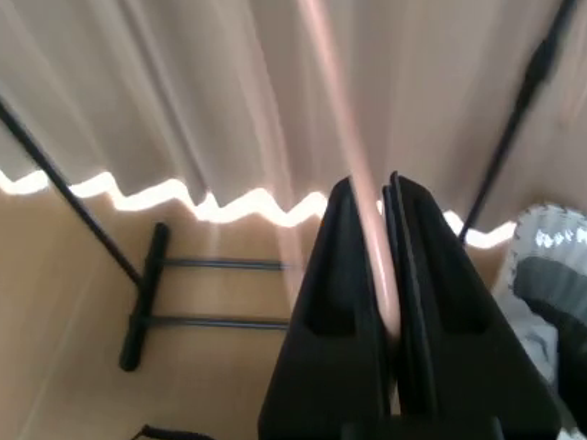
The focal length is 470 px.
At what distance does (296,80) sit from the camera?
0.905 metres

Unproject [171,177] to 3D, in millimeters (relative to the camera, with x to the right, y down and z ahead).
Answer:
(-313, -113, 1254)

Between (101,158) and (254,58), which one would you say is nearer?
(254,58)

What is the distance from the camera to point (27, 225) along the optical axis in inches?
50.28

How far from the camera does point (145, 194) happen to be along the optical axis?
4.271 feet

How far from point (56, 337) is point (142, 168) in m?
0.448

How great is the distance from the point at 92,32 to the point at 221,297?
2.082 ft

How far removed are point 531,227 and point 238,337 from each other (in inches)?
27.12

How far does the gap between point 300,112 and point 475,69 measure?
362 mm

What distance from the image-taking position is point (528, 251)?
0.860m

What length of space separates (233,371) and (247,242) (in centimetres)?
31.8

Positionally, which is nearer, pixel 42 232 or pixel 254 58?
pixel 254 58

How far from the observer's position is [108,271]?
1.211m

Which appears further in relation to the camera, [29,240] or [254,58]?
[29,240]

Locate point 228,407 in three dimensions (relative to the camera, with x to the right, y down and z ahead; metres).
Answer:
(-0.139, 0.415, 1.059)

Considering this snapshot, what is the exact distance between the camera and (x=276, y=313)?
3.716 feet

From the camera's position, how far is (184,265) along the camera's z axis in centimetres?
120.5

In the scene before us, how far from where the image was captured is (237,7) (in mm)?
760

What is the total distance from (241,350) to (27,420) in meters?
0.488

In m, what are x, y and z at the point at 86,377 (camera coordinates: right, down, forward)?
(-0.467, 0.360, 1.124)

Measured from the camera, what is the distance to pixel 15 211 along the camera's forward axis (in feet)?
4.258
